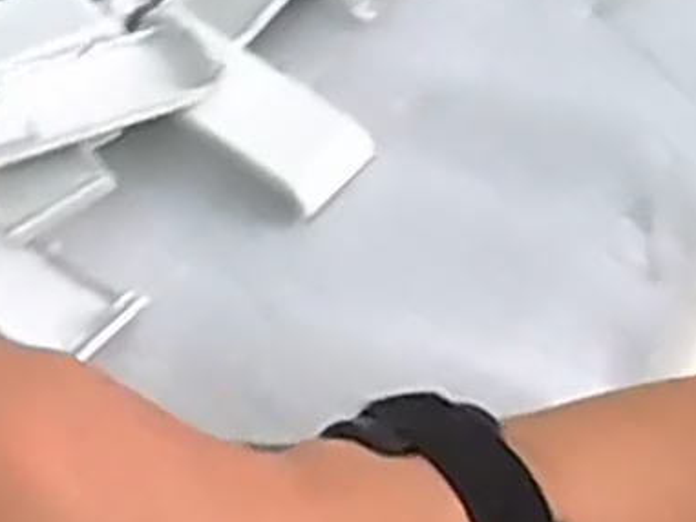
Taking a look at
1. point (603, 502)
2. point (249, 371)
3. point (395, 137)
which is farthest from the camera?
point (395, 137)

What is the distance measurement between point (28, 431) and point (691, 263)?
27.1 centimetres

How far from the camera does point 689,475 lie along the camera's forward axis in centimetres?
33.7

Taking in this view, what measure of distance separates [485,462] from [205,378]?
146 mm

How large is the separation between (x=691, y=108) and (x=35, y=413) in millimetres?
306

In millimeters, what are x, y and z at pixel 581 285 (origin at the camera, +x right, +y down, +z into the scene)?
(78, 8, 462)

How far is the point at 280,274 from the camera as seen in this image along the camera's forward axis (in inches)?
18.18

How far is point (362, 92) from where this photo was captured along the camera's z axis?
1.622ft

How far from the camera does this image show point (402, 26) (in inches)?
20.10

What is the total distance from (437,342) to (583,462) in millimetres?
118

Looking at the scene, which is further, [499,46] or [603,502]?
[499,46]

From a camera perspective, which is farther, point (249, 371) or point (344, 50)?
point (344, 50)

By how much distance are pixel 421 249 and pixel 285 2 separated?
0.373 feet

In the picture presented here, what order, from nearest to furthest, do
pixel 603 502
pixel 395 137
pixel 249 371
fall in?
pixel 603 502
pixel 249 371
pixel 395 137

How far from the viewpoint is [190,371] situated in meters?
0.444

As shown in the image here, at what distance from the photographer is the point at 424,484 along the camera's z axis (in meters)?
0.308

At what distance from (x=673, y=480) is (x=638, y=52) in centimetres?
22.7

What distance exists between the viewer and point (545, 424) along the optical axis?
34.2cm

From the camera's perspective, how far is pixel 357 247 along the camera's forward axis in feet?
1.532

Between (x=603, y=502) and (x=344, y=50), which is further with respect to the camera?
(x=344, y=50)

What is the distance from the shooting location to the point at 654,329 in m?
0.455

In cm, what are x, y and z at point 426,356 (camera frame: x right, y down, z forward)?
(2.5, 3.1, 44.7)

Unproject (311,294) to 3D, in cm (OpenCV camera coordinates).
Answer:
(-1.2, 1.1, 45.9)
